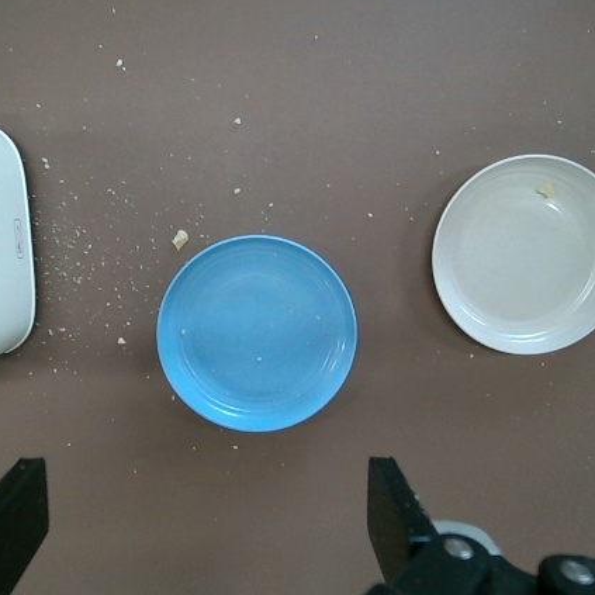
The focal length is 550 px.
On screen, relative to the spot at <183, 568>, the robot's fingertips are higher.
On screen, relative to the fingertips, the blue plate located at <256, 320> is higher.
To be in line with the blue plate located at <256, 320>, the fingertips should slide 2 cm right.
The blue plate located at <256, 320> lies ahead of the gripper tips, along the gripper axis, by 39 cm.
